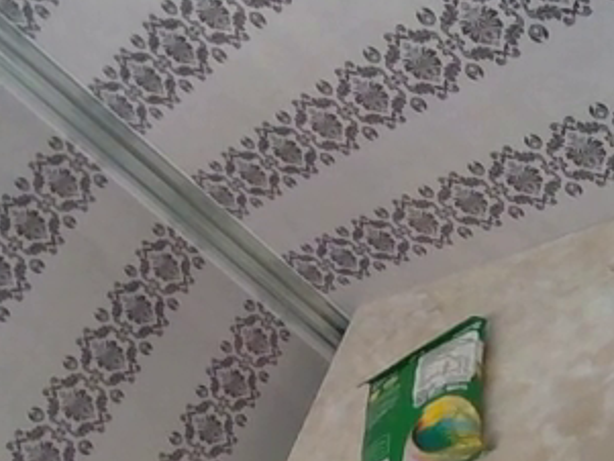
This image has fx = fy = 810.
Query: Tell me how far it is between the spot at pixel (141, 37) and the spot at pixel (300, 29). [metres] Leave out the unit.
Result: 0.164
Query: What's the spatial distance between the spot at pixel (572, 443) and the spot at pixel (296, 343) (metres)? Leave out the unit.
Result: 0.442
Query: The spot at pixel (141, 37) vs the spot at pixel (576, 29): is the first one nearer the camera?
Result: no
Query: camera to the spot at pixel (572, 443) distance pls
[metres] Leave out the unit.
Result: 0.532
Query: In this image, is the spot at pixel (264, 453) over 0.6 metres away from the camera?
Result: yes
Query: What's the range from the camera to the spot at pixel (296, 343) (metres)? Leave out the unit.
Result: 0.930
